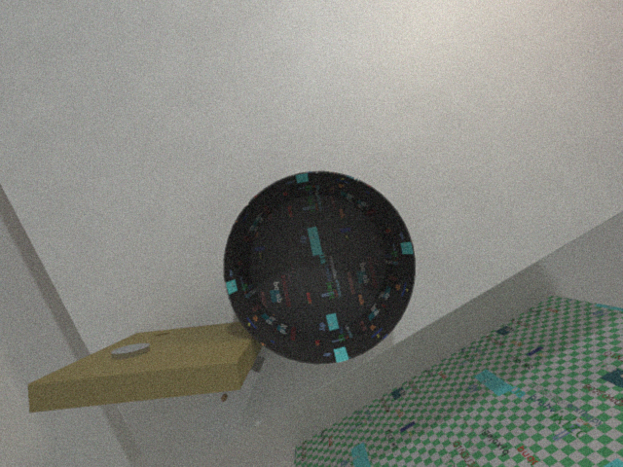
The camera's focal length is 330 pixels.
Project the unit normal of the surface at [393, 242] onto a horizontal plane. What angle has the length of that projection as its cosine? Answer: 4 degrees
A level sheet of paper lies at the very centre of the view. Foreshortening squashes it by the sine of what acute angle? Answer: 87 degrees
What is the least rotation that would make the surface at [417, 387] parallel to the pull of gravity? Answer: 0 degrees
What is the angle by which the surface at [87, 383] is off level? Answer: 0 degrees
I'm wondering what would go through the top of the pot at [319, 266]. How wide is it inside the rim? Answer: 21.1 cm
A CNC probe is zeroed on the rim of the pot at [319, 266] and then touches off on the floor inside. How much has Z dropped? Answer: 10.9 cm
